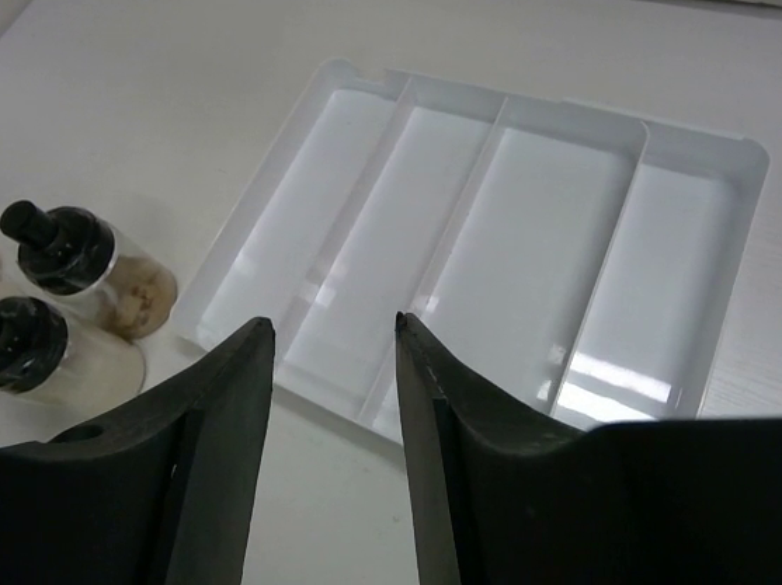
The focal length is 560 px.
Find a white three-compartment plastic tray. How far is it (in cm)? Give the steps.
Pixel: (565, 237)
Endpoints: (229, 219), (723, 321)
Apparent size = √((723 − 229)² + (321 − 219)²) = 504 px
Physical size ≈ 34.5 cm
Distance = focal length × physical size ÷ apparent size = 560 × 34.5 ÷ 504 = 38.3 cm
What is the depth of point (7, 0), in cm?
66.2
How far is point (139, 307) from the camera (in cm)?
41.6
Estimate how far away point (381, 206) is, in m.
0.431
